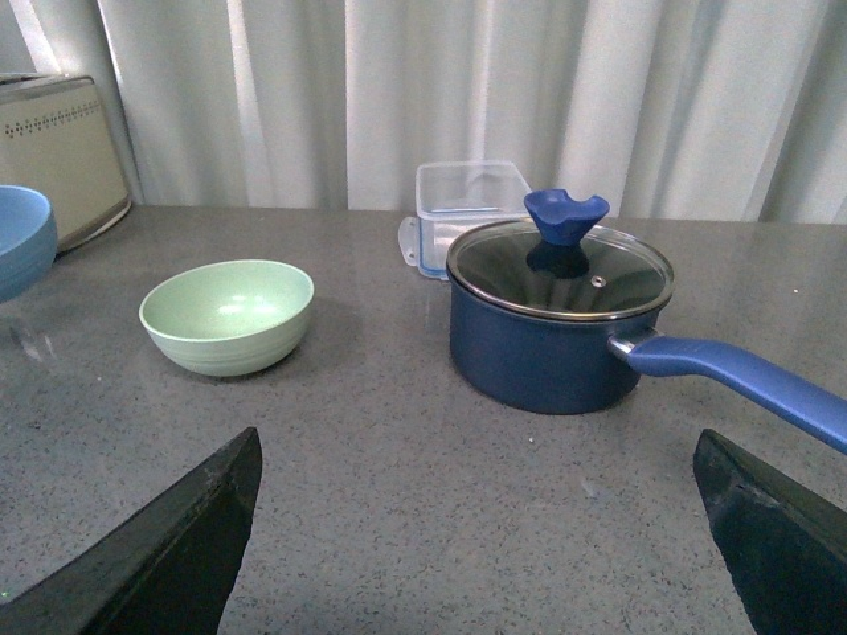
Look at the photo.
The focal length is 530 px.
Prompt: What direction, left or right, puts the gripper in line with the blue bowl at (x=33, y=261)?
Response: Left

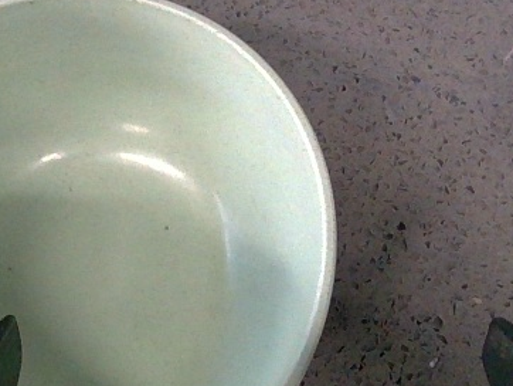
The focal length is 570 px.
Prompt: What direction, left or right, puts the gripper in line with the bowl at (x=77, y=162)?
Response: Left

